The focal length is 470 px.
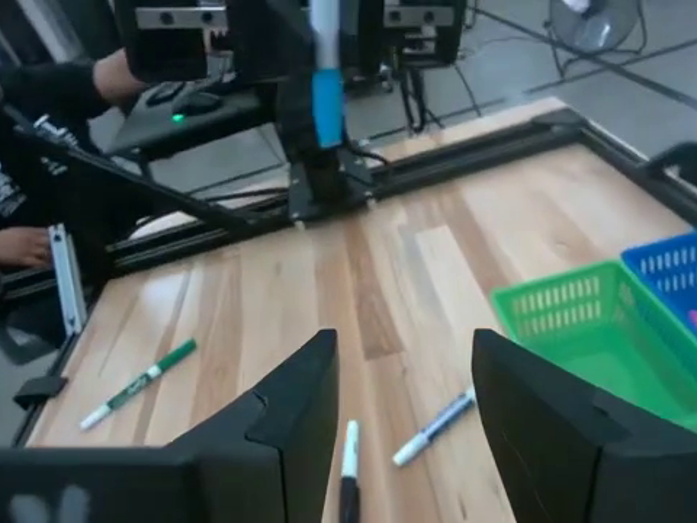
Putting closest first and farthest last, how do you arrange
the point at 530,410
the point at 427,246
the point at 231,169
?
1. the point at 530,410
2. the point at 427,246
3. the point at 231,169

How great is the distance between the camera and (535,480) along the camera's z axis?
75mm

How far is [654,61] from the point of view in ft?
8.963

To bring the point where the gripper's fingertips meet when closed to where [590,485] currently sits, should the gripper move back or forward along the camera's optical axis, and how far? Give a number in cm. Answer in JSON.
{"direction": "back", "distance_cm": 4.9}

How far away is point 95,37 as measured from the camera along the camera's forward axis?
3565mm

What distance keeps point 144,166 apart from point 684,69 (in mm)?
2918

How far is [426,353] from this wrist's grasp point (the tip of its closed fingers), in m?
0.340

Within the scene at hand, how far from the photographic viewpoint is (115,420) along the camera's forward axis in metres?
0.476

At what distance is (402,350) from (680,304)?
244 mm

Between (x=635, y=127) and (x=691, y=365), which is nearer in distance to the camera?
(x=691, y=365)

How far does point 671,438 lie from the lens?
0.057 m

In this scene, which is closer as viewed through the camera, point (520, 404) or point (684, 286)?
point (520, 404)

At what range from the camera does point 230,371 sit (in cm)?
48.8

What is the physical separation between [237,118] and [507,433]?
104.2 cm

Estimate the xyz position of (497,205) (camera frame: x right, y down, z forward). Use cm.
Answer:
(18.9, -7.1, 59.1)

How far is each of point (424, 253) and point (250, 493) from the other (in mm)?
516

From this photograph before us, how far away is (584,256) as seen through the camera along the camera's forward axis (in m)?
0.480

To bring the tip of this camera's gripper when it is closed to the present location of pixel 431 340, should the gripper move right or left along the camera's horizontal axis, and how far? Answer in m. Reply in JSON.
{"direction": "right", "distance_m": 0.067}

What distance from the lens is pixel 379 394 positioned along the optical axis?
0.414m

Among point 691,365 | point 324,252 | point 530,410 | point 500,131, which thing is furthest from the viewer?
point 500,131

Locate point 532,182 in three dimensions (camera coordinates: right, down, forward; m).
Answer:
(0.241, -0.104, 0.611)

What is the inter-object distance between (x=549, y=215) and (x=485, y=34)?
3.703 m

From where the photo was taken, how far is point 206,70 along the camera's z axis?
26.1 cm

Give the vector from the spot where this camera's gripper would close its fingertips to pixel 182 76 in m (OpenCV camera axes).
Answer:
(-0.105, -0.121, 0.151)

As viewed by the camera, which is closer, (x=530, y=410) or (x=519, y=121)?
(x=530, y=410)

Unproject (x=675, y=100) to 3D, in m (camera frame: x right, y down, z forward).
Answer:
(1.677, -0.822, 2.346)

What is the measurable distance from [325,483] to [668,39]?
3665 millimetres
